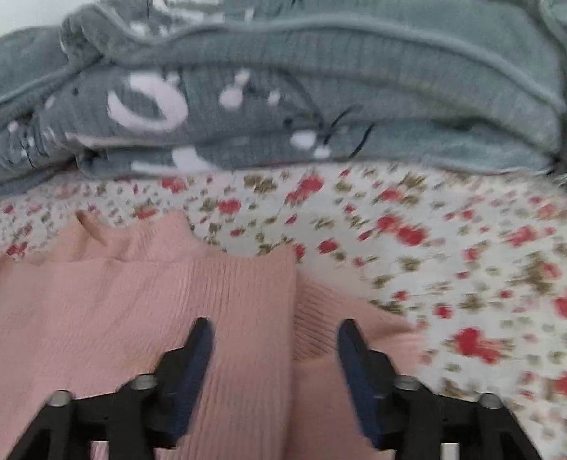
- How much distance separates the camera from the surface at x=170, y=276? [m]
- 0.187 m
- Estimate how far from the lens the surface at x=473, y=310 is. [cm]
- 15.5 cm
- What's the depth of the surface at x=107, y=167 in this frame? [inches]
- 12.5 in
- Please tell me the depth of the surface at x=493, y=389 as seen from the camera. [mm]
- 114 mm
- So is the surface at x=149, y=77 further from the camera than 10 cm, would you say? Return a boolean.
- true
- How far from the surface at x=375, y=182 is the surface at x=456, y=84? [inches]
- 4.8 in
